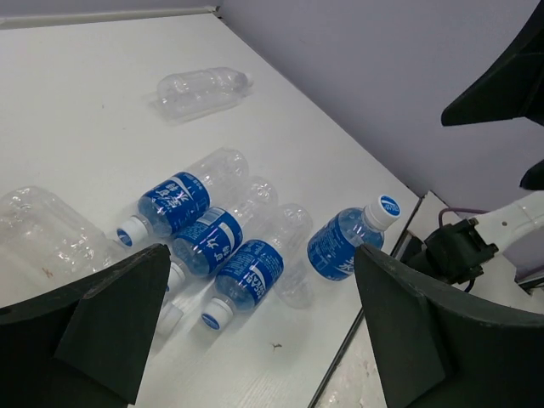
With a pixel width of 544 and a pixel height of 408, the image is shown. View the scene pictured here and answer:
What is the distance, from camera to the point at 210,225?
39.8cm

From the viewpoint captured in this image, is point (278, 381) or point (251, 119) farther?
point (251, 119)

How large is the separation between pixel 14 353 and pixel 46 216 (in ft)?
1.088

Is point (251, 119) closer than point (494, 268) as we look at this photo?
Yes

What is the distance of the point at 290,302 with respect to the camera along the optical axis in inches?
18.13

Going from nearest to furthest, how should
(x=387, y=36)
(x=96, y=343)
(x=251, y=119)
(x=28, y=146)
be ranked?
(x=96, y=343) < (x=28, y=146) < (x=251, y=119) < (x=387, y=36)

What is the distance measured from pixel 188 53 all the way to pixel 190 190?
42.4cm

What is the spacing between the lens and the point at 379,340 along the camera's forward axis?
0.364 feet

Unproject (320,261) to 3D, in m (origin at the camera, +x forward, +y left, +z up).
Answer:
(0.379, -0.052, -0.060)

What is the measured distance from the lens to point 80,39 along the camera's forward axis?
1.901 feet

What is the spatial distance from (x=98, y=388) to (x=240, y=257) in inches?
12.31

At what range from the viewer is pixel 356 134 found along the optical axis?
0.851 meters

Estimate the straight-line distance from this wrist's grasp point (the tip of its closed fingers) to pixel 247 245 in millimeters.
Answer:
273

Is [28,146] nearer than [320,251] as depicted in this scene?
No

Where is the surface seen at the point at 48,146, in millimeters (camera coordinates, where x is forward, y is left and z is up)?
(432, 296, 82)

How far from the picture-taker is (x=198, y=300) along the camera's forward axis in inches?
15.90

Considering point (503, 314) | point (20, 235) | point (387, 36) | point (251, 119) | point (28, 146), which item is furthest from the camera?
point (387, 36)

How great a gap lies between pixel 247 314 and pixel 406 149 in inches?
22.98

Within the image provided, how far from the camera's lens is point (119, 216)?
16.53 inches

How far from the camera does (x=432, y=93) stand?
2.341 ft

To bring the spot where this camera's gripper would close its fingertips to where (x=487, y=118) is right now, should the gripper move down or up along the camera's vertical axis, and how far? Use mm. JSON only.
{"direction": "up", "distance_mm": 87}

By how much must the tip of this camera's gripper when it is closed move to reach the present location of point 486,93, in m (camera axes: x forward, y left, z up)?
(0.096, -0.164, 0.102)

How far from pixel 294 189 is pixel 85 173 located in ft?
1.076

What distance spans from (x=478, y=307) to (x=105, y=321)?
0.311 ft

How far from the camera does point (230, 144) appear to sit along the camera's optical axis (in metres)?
0.592

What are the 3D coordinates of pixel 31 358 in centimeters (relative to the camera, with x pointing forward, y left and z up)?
(6.5, 4.8, -3.0)

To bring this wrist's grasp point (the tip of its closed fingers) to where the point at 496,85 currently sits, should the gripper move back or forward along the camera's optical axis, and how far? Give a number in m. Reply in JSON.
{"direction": "forward", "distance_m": 0.093}
